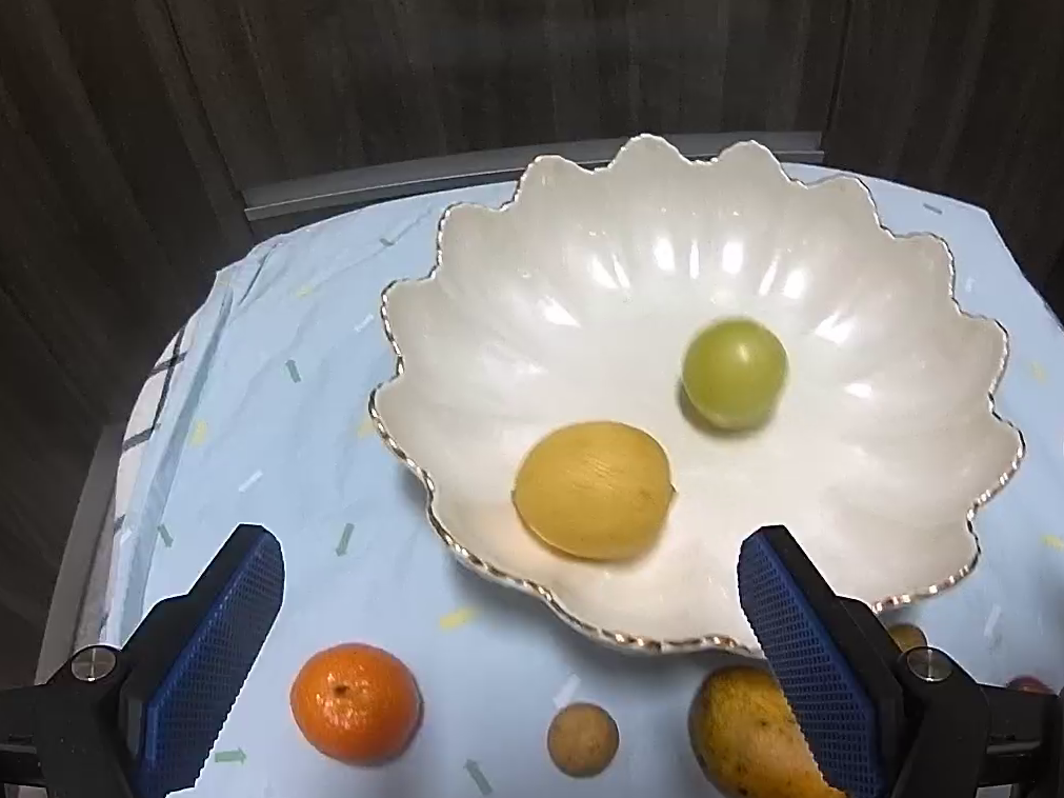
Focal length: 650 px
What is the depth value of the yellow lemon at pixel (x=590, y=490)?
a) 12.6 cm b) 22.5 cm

b)

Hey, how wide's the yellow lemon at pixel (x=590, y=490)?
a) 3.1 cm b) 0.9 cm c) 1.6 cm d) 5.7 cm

d)

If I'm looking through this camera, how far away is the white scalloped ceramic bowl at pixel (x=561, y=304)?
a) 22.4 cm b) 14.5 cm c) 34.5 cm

c)

